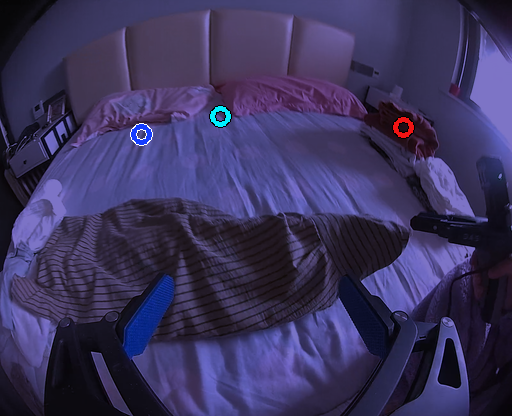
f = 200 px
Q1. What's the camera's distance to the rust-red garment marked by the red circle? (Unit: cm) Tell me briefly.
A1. The camera is 47.0 cm from the rust-red garment marked by the red circle.

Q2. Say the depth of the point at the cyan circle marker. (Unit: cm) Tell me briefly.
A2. Estimated at 69.9 cm.

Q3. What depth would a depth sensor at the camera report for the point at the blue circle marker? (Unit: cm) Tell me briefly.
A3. It's roughly 60.8 cm from the lens.

